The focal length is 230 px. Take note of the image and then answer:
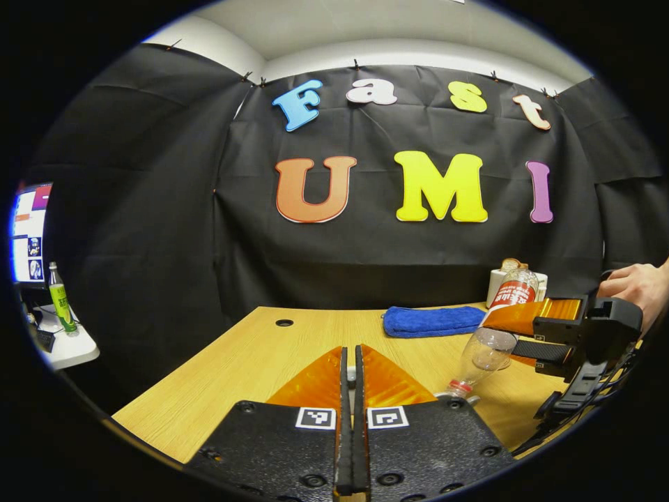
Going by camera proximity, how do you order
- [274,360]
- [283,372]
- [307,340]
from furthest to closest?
[307,340], [274,360], [283,372]

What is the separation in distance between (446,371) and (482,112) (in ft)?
3.652

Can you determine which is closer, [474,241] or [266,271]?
[474,241]

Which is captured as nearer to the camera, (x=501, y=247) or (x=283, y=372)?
(x=283, y=372)

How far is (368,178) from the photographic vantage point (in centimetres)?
74.8

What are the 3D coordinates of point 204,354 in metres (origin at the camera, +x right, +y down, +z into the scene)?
(-0.294, 0.255, 0.381)

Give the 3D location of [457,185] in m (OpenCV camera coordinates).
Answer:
(0.440, -0.276, 0.685)

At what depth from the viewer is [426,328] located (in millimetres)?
517

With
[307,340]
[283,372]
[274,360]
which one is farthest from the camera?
[307,340]

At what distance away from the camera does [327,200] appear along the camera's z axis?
2.528 ft

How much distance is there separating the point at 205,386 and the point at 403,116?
1105 mm

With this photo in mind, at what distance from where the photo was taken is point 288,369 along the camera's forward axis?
37.0cm

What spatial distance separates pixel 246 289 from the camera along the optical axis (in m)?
0.834

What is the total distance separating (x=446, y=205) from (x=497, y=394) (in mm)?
676

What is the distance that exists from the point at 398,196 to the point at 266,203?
487mm

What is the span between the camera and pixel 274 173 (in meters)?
0.817

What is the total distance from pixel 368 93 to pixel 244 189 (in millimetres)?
714

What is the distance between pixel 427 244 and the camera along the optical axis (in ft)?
2.332

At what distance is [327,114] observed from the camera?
780 millimetres

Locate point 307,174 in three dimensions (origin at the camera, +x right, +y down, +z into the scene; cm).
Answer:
(-10.5, -32.6, 79.0)

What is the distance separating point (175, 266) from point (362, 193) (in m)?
0.734

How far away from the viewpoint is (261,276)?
2.695 feet
